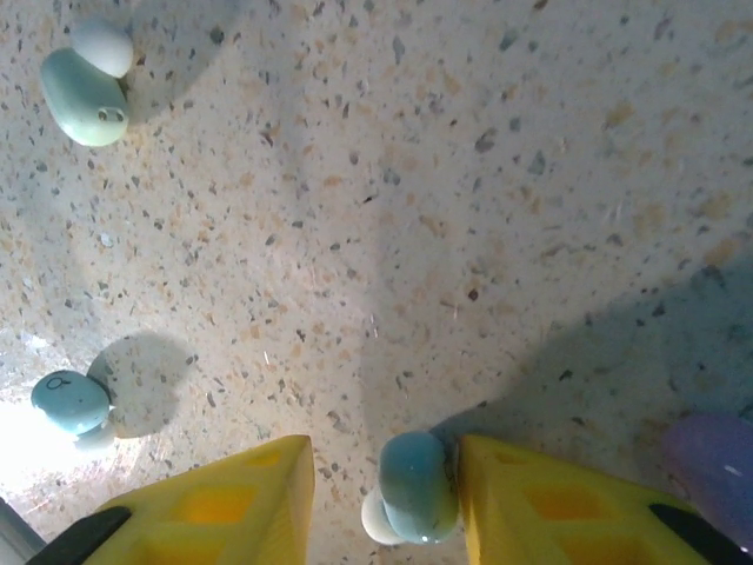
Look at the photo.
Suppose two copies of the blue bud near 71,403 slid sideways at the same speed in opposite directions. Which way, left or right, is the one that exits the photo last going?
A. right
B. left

A

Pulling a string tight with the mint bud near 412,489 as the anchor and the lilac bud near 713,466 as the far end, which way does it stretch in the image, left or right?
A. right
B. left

A

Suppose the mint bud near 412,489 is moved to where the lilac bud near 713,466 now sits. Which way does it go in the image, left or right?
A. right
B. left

A

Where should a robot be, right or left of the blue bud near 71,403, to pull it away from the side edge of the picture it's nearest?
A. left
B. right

B

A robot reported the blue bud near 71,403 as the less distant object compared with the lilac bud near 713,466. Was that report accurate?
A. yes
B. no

B

